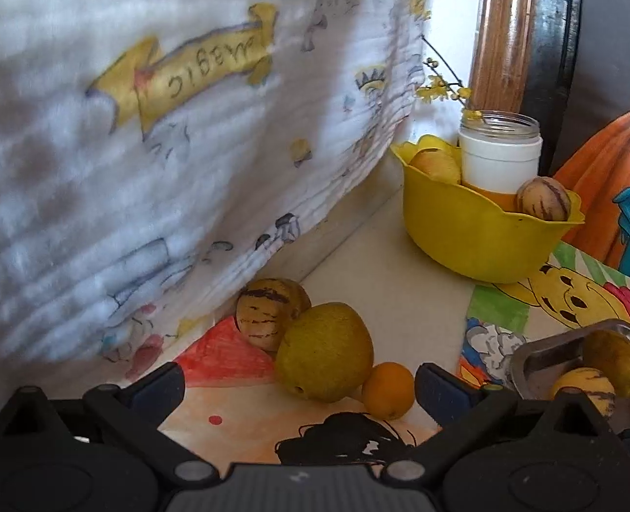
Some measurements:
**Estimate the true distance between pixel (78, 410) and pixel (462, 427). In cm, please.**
9.8 cm

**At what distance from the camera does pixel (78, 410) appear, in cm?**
7.5 cm

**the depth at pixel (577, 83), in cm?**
47.8 cm

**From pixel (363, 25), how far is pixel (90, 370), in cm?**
23.9 cm

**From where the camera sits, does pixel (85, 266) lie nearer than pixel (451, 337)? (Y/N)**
Y

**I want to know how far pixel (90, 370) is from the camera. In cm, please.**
8.8 cm

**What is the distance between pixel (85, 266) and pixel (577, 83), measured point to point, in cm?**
75.1 cm

